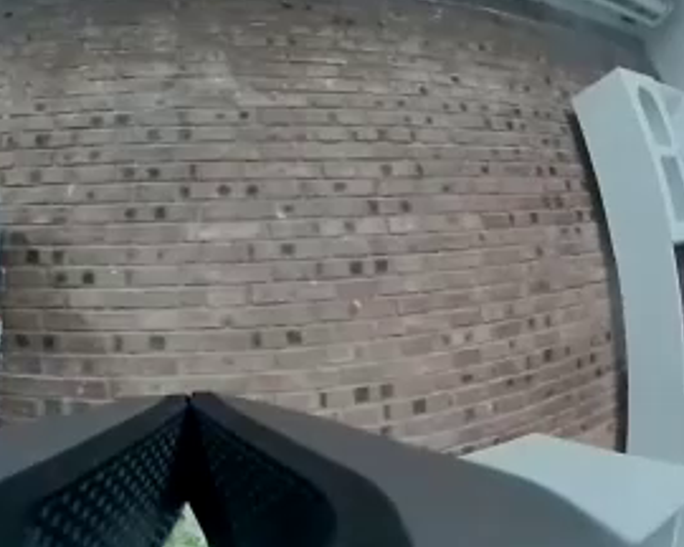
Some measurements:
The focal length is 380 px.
(1) Compare the depth of point (39,56) and point (338,16). Which is farther?
(1) point (39,56)
(2) point (338,16)
Solution: 2
(2) Give me the depth of point (409,241).
(1) 26.5 centimeters
(2) 56.4 centimeters
(3) 254.1 centimeters
(4) 119.7 centimeters
Solution: 4
(3) How far apart are point (409,241) and point (338,153) in real space, point to point?
(1) 7.4 centimeters
(2) 33.7 centimeters
(3) 15.8 centimeters
Solution: 2
(4) Can you tell how much farther the camera is from point (338,153) than from point (315,436)?
(1) 493.6 centimeters
(2) 1069.1 centimeters
(3) 105.2 centimeters
(4) 227.9 centimeters
Solution: 3
(5) Say the depth of point (388,92).
(1) 83.0 centimeters
(2) 125.3 centimeters
Solution: 2
(6) How far from point (84,110) is point (315,436)?
(1) 62.0 centimeters
(2) 116.6 centimeters
(3) 219.2 centimeters
(4) 412.3 centimeters
Solution: 2
(7) What's the depth to point (84,110)?
(1) 86.1 centimeters
(2) 154.2 centimeters
Solution: 1
